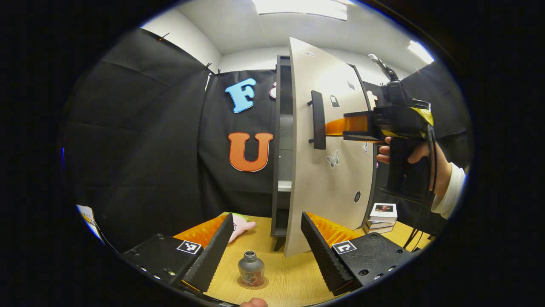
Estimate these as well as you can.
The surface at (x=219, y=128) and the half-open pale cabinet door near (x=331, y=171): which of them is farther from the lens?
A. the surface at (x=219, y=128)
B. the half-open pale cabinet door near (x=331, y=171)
A
